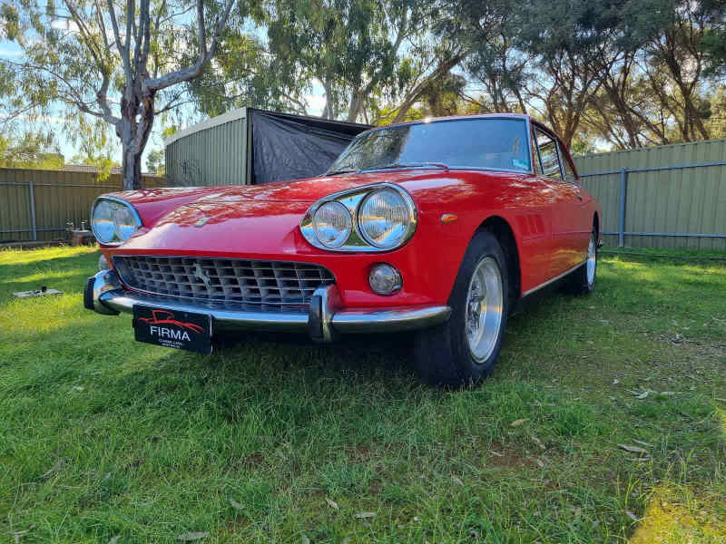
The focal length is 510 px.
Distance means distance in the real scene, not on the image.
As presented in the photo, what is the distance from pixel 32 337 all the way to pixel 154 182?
1379cm

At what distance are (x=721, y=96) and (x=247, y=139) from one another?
55.2 feet

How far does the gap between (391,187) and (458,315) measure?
602mm

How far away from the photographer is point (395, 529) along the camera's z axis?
142 centimetres

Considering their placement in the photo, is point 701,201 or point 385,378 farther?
point 701,201

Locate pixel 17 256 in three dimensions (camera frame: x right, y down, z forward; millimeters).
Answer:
(-6706, -308, 9867)

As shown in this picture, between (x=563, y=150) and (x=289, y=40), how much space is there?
12997mm

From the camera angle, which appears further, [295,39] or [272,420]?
[295,39]

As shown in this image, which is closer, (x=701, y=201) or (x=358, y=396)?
(x=358, y=396)

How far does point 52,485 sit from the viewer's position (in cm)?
166

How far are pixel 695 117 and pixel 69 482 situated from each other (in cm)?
1808

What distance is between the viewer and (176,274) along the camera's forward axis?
2285mm

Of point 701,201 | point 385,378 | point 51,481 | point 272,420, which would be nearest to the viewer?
point 51,481

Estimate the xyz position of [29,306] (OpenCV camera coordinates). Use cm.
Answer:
(-294, 31, 448)

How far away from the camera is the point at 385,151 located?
10.7 feet

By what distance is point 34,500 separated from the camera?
5.23ft

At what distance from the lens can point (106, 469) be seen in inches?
69.2

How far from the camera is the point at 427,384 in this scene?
2256 millimetres

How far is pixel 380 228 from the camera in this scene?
1.93 m

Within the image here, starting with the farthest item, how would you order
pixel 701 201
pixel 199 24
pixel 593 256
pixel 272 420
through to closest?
pixel 199 24 → pixel 701 201 → pixel 593 256 → pixel 272 420

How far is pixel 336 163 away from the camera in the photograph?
3.58m

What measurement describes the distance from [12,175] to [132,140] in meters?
3.42

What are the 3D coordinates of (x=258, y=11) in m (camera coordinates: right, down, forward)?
(-2.72, -6.77, 13.19)
